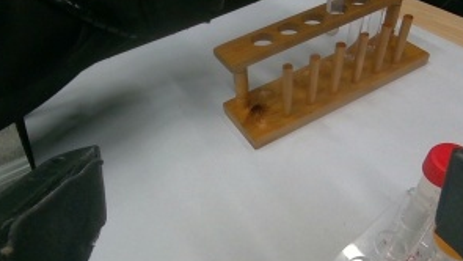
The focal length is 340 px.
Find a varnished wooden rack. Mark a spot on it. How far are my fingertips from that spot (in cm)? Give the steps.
Where the fingertips would meet: pixel (261, 159), depth ≈ 11.2 cm
Varnished wooden rack: pixel (269, 110), depth ≈ 35.6 cm
Forward = object depth − fingertip depth = 35.6 − 11.2 = 24.4 cm
Right of the fingertips ≈ 2.7 cm
Down from the fingertips ≈ -3.6 cm
Distance = √(forward² + right² + down²) = √(24.4² + 2.7² + (-3.6)²) = 24.8 cm
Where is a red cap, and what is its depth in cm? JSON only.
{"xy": [435, 165], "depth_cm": 15.7}
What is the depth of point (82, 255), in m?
0.07
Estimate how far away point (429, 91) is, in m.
0.37
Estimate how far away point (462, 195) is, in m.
0.08
